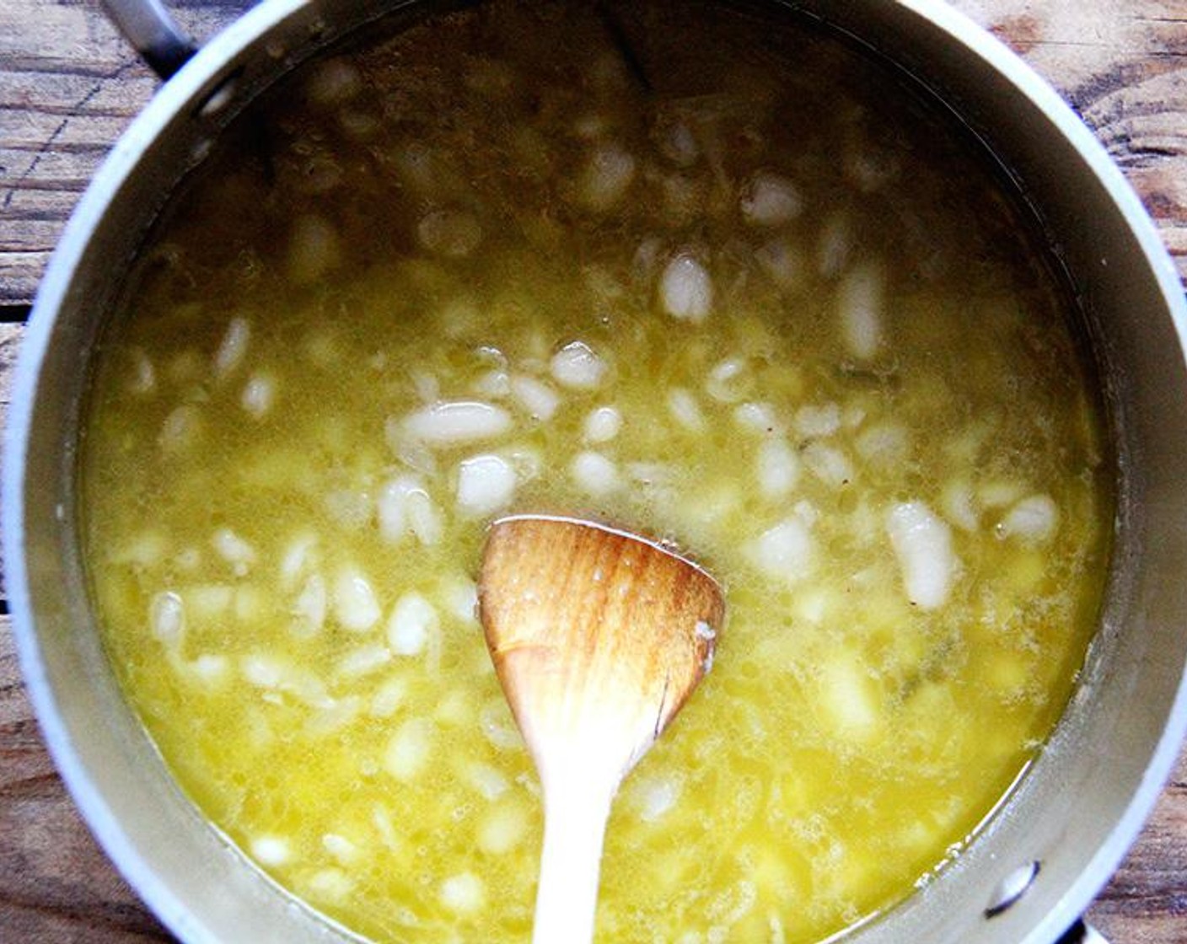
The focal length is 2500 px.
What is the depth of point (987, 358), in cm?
45.9
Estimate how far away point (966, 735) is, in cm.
46.4
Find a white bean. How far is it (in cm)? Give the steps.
Pixel: (922, 552)
Endpoints: (907, 501), (937, 606)
Size in the image = √((937 - 907)² + (606 - 501)²) = 109 px
Physical size ≈ 2.0 cm
Distance from the camera = focal length · physical size / size in the image = 2500 · 2.0 / 109 = 45.9 cm
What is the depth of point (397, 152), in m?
0.45
